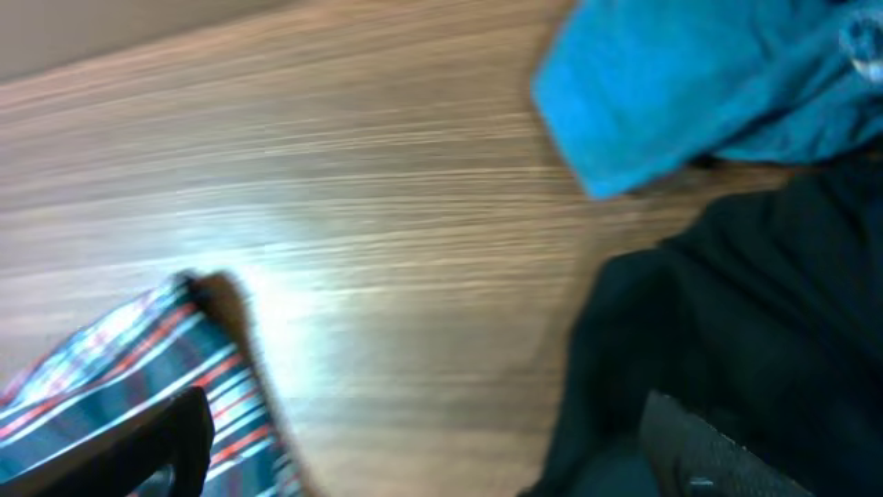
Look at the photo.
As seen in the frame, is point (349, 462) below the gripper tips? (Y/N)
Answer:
Y
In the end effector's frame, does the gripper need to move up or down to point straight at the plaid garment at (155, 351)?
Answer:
down
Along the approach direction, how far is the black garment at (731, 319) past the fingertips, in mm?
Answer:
~56mm
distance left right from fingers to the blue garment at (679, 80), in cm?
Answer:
right 9.8cm
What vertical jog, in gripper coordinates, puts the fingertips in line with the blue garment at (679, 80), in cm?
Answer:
up 5.8cm
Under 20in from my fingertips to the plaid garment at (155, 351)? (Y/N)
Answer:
Y
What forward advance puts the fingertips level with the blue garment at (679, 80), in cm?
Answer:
~12.1cm
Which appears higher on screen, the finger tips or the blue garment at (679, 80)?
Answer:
the blue garment at (679, 80)
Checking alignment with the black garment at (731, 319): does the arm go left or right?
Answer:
right
